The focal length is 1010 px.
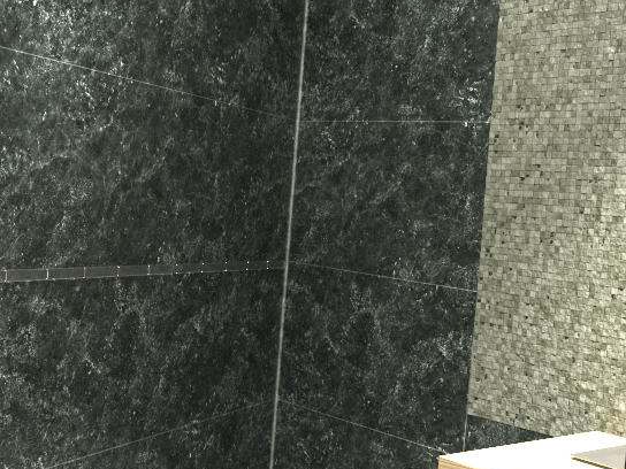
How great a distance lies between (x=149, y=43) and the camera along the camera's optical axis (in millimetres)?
3157

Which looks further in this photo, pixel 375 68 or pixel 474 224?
pixel 375 68

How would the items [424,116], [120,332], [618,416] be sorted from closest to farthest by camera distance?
[618,416]
[120,332]
[424,116]

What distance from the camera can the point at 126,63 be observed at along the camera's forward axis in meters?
3.07

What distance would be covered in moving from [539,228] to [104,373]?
136cm

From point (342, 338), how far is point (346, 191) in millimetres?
545

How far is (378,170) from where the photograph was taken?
3633mm

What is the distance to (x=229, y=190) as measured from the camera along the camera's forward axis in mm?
3627

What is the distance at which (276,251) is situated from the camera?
3.97m

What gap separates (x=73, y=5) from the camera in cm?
285

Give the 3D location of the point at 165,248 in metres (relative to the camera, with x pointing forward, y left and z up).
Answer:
(3.31, 0.45, -0.05)

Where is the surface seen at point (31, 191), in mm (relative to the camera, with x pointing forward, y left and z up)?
(2774, 708, 108)

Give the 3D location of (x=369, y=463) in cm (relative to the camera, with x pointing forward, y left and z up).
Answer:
(360, -20, -82)

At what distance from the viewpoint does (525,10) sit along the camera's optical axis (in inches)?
122

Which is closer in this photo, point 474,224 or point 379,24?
point 474,224

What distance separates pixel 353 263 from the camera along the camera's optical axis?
146 inches

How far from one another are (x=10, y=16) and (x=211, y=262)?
45.6 inches

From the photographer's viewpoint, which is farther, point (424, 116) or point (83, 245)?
point (424, 116)

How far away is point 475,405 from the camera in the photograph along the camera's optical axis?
3194 mm

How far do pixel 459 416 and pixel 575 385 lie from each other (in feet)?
1.65

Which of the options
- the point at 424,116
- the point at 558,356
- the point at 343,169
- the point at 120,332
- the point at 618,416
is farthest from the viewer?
the point at 343,169

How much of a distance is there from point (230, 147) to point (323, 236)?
51 centimetres

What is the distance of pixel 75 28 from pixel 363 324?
143cm
